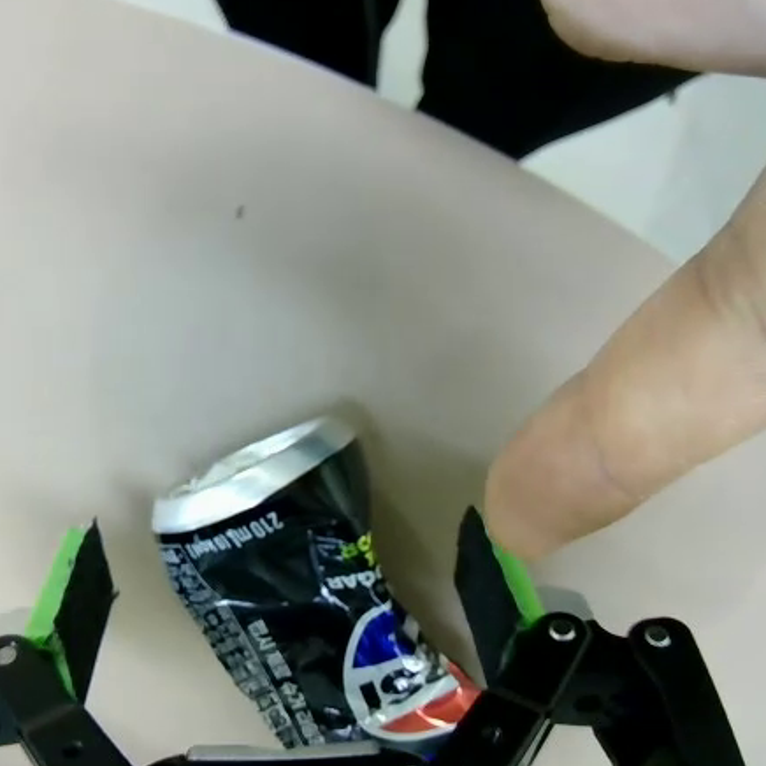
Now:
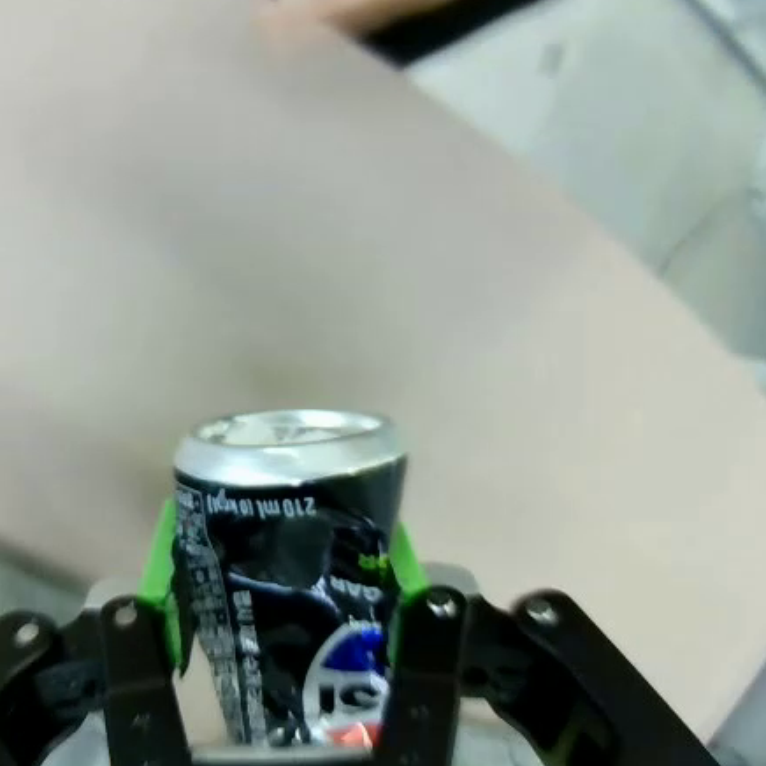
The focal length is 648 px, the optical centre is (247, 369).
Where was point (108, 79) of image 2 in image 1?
[166, 290]
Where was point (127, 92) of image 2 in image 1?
[199, 309]
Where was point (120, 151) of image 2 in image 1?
[199, 409]
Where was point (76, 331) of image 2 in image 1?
[163, 662]
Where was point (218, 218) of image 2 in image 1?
hidden
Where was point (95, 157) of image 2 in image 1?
[162, 419]
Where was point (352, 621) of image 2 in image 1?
moved
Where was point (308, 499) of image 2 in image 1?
moved
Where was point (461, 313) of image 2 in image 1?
[702, 582]
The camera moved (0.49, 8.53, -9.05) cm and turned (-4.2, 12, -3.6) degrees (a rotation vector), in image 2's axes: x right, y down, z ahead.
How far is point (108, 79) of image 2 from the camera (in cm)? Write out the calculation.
In image 1: (166, 290)
Lens distortion: too large to triangulate
Estimated depth ≈ 24.5 cm
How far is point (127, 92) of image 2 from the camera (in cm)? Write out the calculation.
In image 1: (199, 309)
Lens distortion: too large to triangulate
Estimated depth ≈ 24.7 cm
